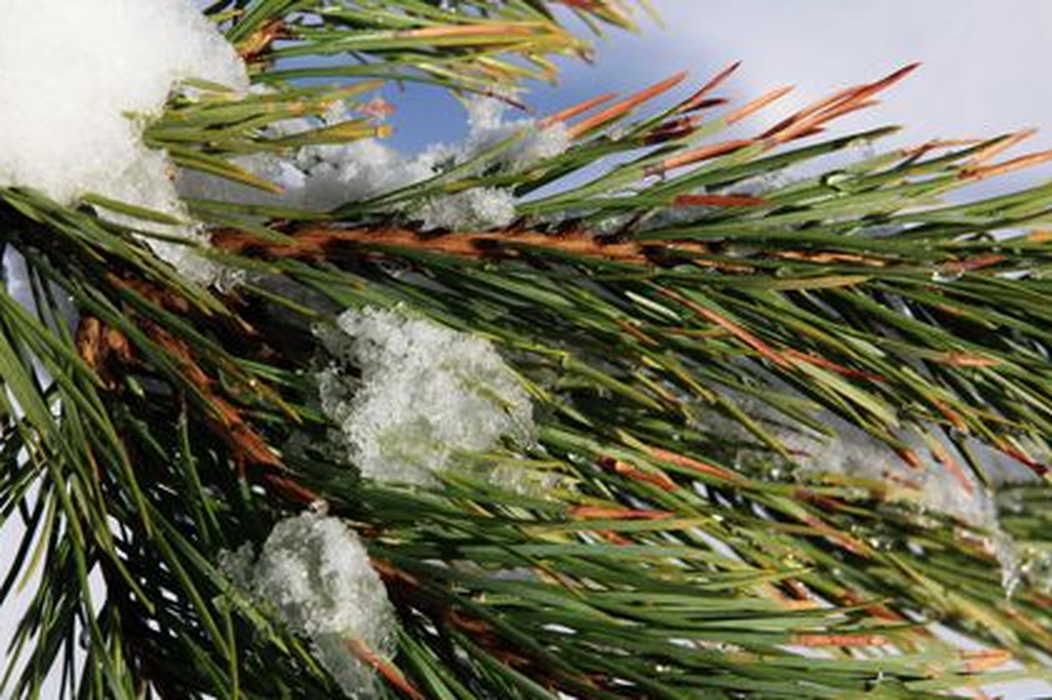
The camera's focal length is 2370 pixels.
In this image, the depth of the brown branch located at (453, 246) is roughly 43.9 centimeters.
